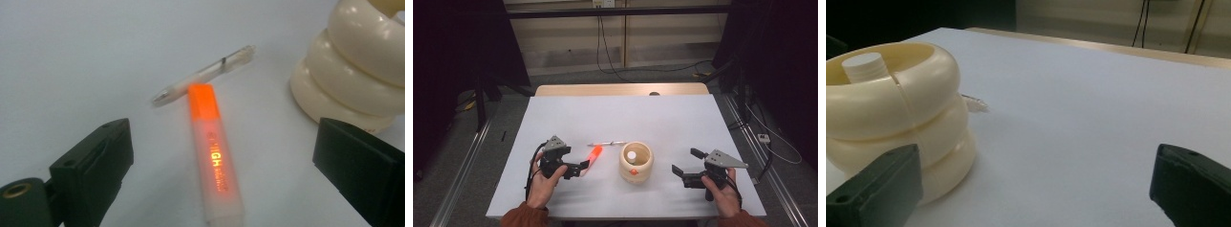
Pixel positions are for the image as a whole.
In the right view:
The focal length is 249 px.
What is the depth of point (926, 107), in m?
0.146
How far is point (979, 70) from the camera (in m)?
0.395
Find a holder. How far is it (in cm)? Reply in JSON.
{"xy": [886, 107], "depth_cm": 13.2}
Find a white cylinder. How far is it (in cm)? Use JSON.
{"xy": [865, 65], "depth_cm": 16.8}
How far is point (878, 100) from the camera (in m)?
0.130
